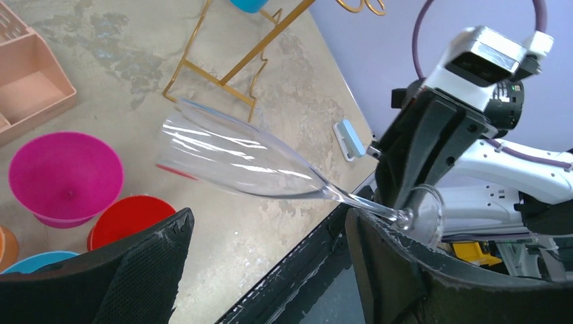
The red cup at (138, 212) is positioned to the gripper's left.
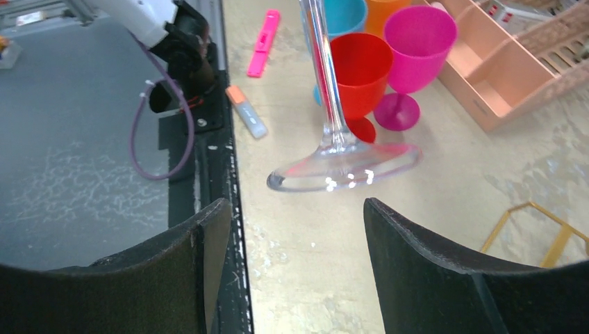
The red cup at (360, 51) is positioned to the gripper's right.
